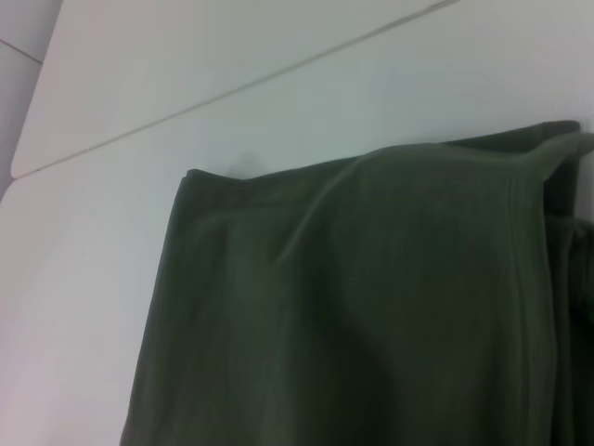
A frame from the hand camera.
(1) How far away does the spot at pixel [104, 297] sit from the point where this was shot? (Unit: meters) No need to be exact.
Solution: 0.46 m
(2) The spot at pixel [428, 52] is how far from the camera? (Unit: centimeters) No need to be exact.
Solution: 31 cm
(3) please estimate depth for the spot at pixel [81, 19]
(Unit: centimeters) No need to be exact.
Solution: 73 cm
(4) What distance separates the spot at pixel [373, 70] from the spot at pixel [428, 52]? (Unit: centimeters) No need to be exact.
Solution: 4 cm
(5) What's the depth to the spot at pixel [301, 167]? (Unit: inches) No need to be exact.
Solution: 14 in
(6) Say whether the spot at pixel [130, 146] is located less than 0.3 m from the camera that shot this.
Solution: no
